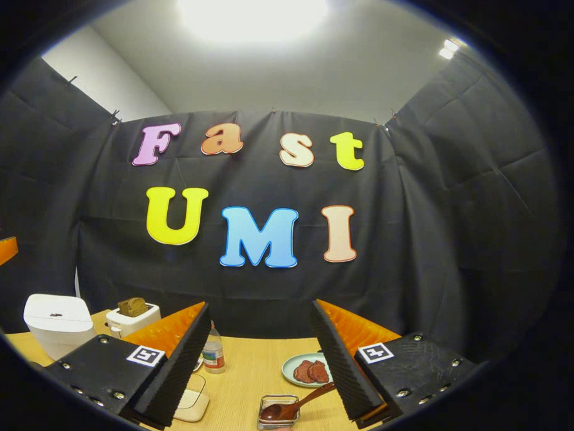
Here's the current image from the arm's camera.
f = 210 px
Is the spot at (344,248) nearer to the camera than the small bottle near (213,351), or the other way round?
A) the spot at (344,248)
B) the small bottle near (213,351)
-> B
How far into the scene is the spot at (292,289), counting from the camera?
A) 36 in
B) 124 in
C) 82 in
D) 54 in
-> A
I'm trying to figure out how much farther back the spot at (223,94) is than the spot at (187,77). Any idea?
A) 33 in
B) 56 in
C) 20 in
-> C
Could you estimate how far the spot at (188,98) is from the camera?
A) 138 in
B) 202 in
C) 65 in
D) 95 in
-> D
